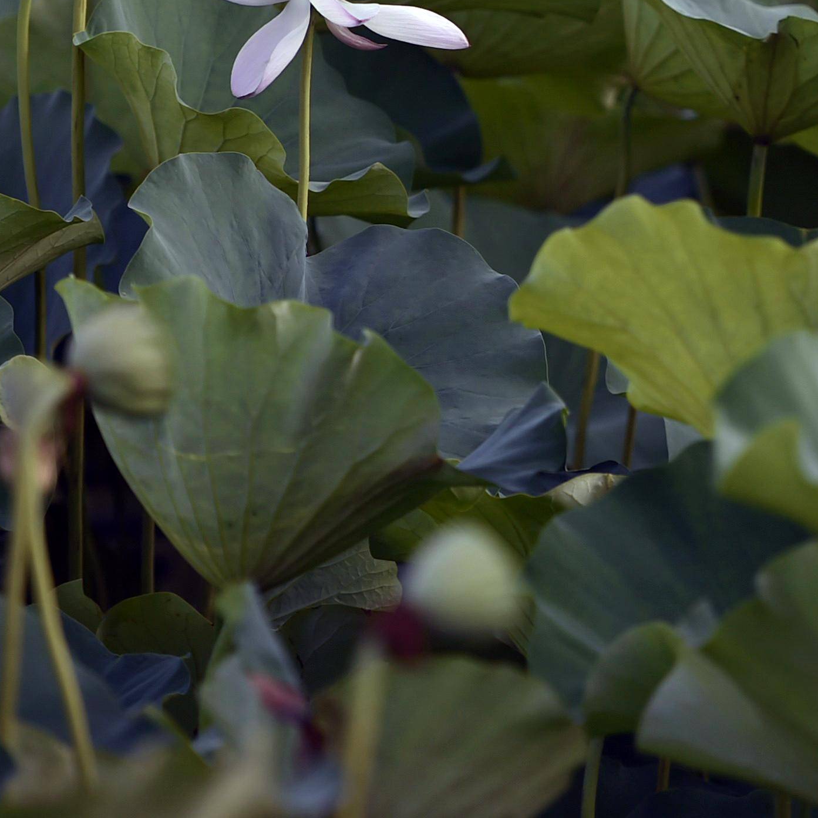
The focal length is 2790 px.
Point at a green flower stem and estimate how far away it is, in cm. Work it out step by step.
Position in the image: (59, 639)
Opposite edges: (24, 443), (89, 786)
Size in pixels = √((89 - 24)² + (786 - 443)²) = 349 px
True size ≈ 17.7 cm
Depth = focal length × true size / size in pixels = 2790 × 17.7 / 349 = 141.5 cm
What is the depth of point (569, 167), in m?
2.415
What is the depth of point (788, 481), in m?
1.416
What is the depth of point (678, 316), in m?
1.631
